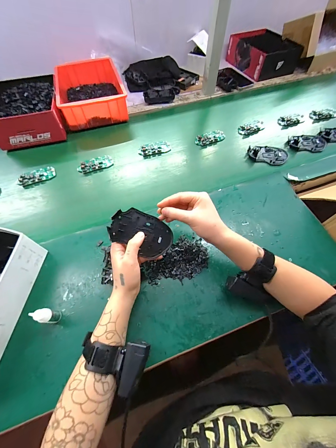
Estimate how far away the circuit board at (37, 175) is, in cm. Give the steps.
Endpoints: (17, 182), (56, 171)
True span ≈ 11.0 cm
Span in the image = √((56 - 17)² + (182 - 171)²) = 41 px
Focal length ≈ 190 px
Depth = focal length · true span / span in the image = 190 · 11.0 / 41 = 51.0 cm
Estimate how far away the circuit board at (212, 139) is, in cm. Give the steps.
Endpoints: (195, 143), (224, 134)
True span ≈ 9.7 cm
Span in the image = √((224 - 195)² + (143 - 134)²) = 30 px
Depth = focal length · true span / span in the image = 190 · 9.7 / 30 = 61.4 cm
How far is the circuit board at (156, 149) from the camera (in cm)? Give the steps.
Endpoints: (138, 153), (170, 145)
True span ≈ 10.0 cm
Span in the image = √((170 - 138)² + (153 - 145)²) = 33 px
Depth = focal length · true span / span in the image = 190 · 10.0 / 33 = 57.6 cm
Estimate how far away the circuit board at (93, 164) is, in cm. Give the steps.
Endpoints: (76, 169), (113, 160)
True span ≈ 10.6 cm
Span in the image = √((113 - 76)² + (169 - 160)²) = 38 px
Depth = focal length · true span / span in the image = 190 · 10.6 / 38 = 53.0 cm
